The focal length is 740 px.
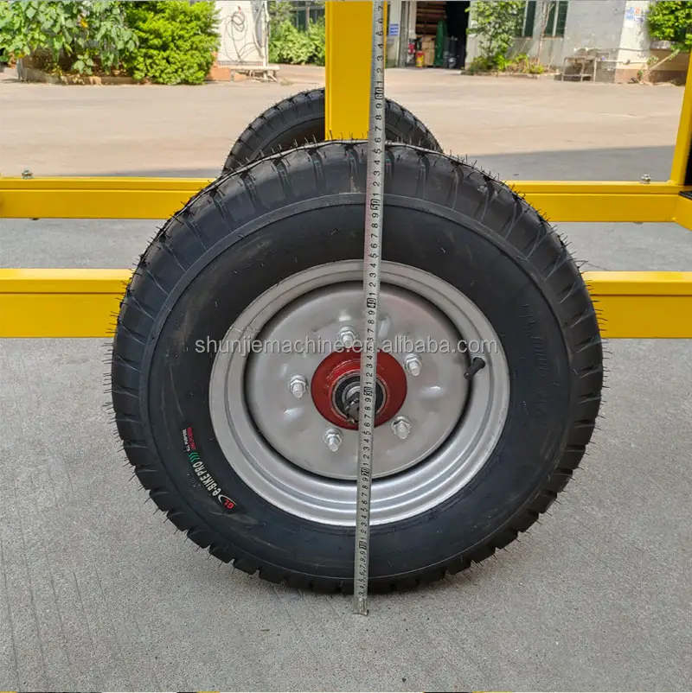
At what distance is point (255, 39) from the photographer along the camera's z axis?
18766 mm

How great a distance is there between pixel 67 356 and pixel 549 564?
2201 mm

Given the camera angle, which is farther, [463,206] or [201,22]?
[201,22]

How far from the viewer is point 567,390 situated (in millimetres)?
1575

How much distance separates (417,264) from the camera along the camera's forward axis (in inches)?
59.7

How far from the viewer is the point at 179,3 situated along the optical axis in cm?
1543

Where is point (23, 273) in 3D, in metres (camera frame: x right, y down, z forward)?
(-0.81, -0.18, 1.86)

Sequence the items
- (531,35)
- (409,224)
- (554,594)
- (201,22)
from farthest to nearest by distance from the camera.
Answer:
(531,35), (201,22), (554,594), (409,224)

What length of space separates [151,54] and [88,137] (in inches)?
304

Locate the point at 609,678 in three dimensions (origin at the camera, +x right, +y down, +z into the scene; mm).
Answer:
(554, 699, 1550)

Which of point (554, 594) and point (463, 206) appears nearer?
point (463, 206)

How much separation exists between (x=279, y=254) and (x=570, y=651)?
3.51ft

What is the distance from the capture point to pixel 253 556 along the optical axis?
5.51 ft

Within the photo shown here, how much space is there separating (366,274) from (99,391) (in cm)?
172

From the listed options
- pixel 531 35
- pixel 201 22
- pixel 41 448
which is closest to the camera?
pixel 41 448

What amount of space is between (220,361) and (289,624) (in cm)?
63

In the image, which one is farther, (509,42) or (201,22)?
(509,42)

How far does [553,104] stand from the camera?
44.6 ft

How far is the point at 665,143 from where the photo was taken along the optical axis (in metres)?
9.20

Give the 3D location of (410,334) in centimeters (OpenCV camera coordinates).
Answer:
(15, -3, 166)

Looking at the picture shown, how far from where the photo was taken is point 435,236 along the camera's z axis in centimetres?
148

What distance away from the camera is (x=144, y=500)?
2162mm

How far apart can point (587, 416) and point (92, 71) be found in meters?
16.4
